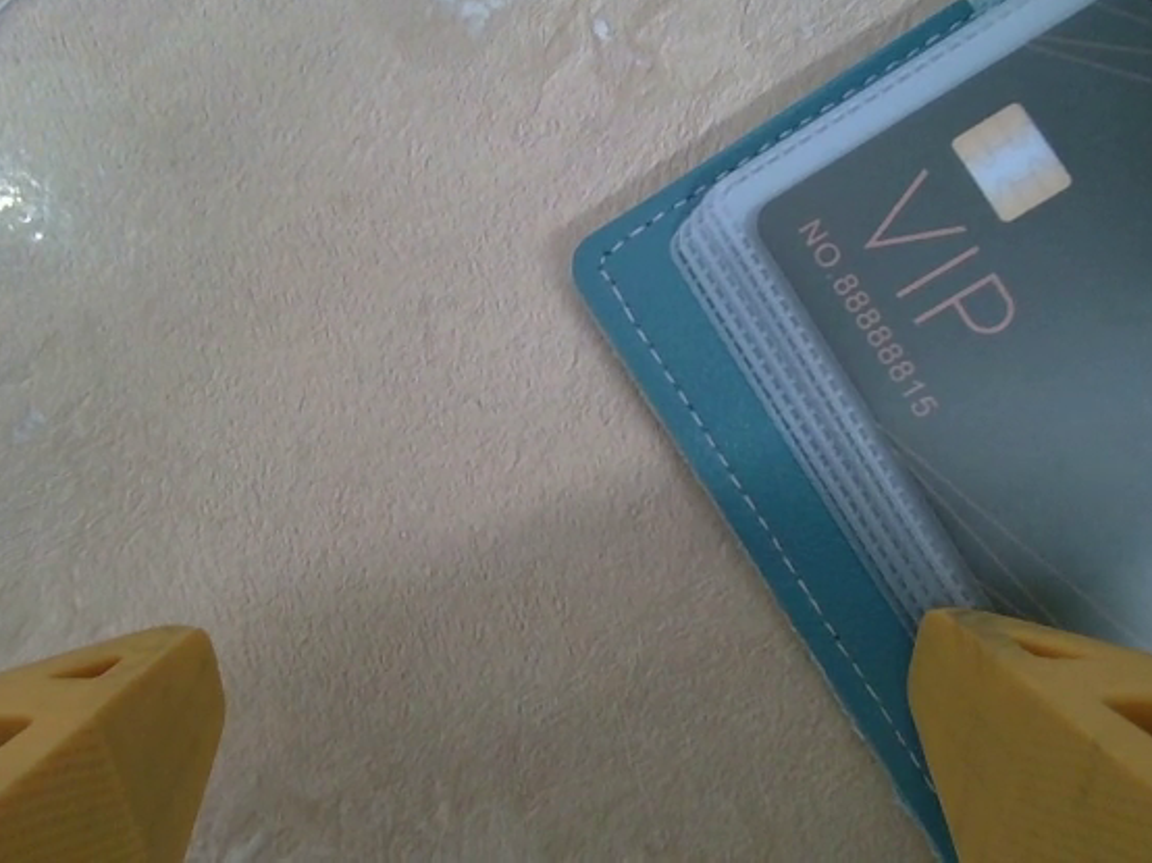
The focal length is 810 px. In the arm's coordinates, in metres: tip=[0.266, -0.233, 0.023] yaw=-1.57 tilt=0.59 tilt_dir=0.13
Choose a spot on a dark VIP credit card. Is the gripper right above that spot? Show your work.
Dark VIP credit card: at (1028, 354)
Spot straight below the gripper: (563, 639)
Offset right in the picture ~ 0.052 m
Offset up in the picture ~ 0.034 m
Picture right, in the arm's axes = (cos(yaw), sin(yaw)) = (cos(-1.57), sin(-1.57)) = (0.001, -1.000)
Picture up, in the arm's axes = (-sin(yaw), cos(yaw)) = (1.000, 0.001)
Move = offset right * picture right + offset up * picture up = 0.052 * (0.001, -1.000) + 0.034 * (1.000, 0.001) = (0.034, -0.052) m
New position = tip + move = (0.266, -0.233) + (0.034, -0.052) = (0.300, -0.285) m
Distance to move = sqrt(0.034**2 + (-0.052)**2) = 0.062 m
Lined up (within 0.02 m)? 0.062 >= 0.02, so no
